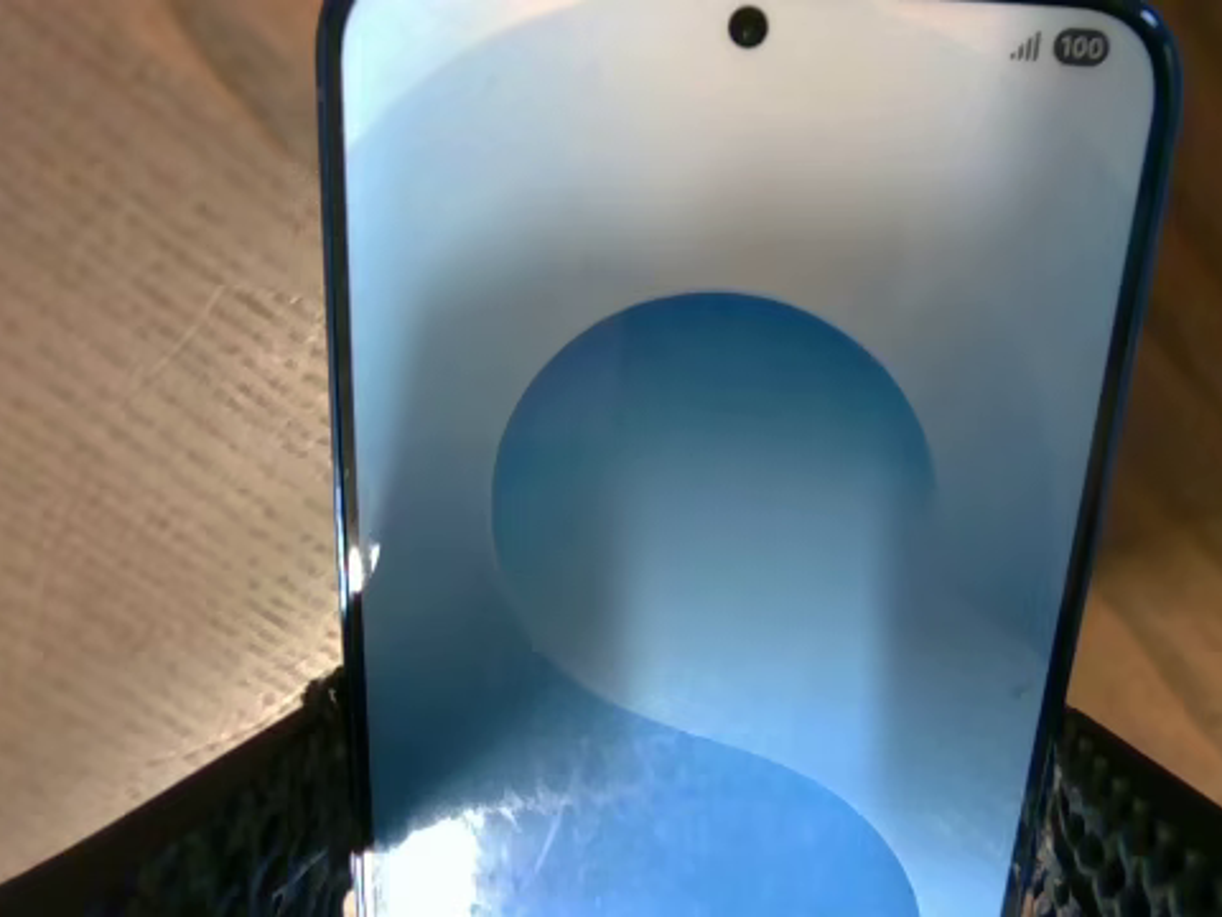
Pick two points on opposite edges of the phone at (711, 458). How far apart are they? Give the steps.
Physical size ≈ 7.1 cm
Opposite edges: (337, 458), (1108, 458)
Apparent size = 1108 - 337 = 771 px
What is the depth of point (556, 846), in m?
0.085
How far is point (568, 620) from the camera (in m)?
0.078
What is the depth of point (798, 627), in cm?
7.8
